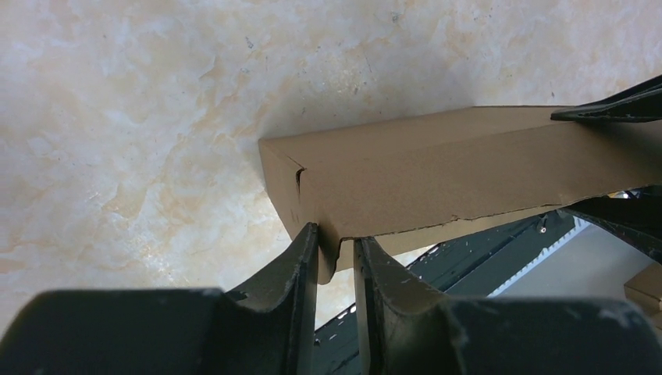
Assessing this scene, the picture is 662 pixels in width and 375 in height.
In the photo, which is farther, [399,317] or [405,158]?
[405,158]

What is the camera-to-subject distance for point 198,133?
0.320 meters

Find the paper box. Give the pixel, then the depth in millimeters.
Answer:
(437,172), 174 millimeters

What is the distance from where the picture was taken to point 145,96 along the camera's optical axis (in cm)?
30.0

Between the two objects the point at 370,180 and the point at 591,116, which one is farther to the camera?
the point at 591,116

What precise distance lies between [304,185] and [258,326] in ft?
0.441

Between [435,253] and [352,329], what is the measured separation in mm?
143

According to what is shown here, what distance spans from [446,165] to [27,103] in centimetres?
33.3

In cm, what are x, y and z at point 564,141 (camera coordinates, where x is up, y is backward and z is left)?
(2.8, -20.2, -13.7)

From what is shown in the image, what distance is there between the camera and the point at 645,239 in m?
0.193

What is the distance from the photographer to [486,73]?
1.320 ft

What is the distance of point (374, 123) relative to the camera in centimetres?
37.2

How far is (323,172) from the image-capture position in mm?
173

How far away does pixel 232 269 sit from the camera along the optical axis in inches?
14.16

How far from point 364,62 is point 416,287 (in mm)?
315

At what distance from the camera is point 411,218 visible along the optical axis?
15.0 centimetres

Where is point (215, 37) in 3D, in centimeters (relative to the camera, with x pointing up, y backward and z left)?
(13.7, -30.7, 11.0)

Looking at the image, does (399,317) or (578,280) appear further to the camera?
(578,280)
